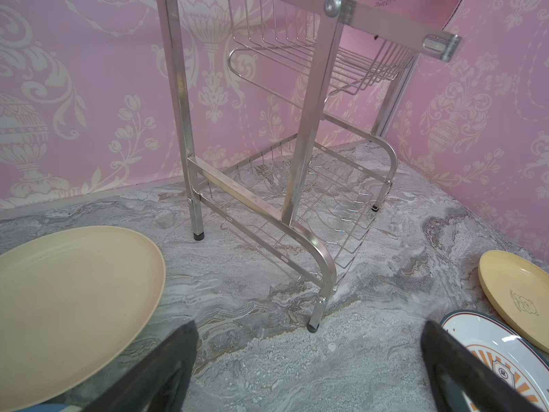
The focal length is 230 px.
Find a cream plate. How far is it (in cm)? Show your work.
Pixel: (72, 290)
Edge pixels: (73, 229), (73, 386)
Size in the image = 386 − 229 = 157 px
Actual size ≈ 18.9 cm
Distance from the camera = focal length × actual size / size in the image = 230 × 18.9 / 157 = 27.7 cm
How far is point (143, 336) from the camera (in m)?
0.275
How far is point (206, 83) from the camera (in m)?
0.434
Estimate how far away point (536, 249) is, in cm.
61.1
